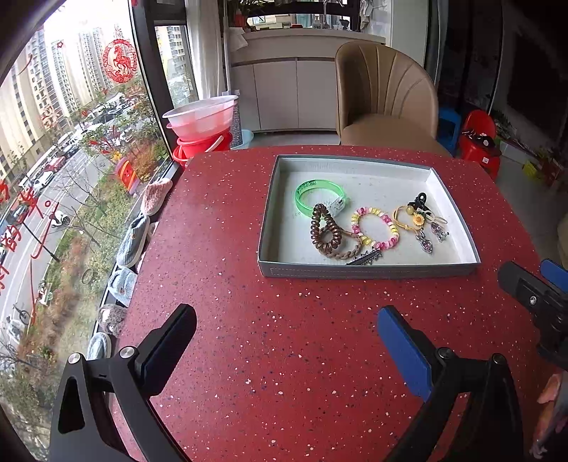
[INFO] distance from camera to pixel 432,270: 21.9 cm
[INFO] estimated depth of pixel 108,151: 62.7 cm
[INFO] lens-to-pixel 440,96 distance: 123.3 cm
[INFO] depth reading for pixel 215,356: 20.0 cm
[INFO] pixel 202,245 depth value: 28.9 cm
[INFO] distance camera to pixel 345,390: 17.4 cm
